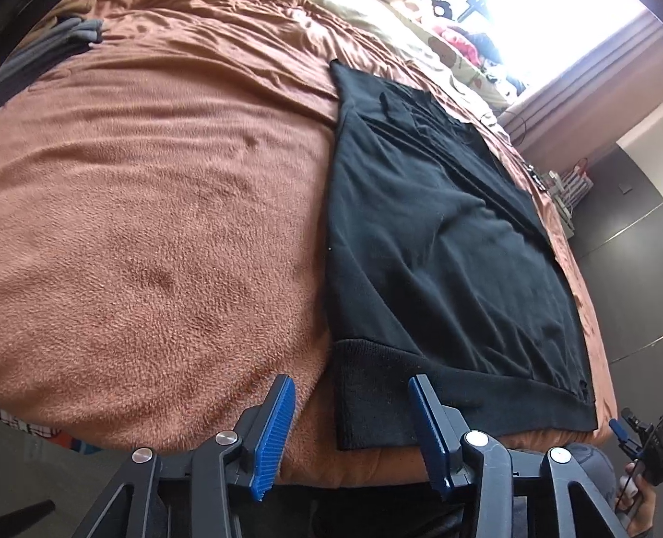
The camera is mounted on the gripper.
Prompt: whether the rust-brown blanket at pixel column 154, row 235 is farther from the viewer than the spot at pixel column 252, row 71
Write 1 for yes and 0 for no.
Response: 0

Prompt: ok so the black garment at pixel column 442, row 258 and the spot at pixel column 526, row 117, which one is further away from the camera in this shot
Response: spot at pixel column 526, row 117

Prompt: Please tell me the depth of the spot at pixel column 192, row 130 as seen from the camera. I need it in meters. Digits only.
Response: 0.189

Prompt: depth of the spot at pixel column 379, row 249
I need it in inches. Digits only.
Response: 7.6

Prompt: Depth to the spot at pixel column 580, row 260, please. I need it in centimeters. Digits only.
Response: 134.6

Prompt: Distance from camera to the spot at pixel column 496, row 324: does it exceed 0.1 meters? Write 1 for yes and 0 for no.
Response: 1

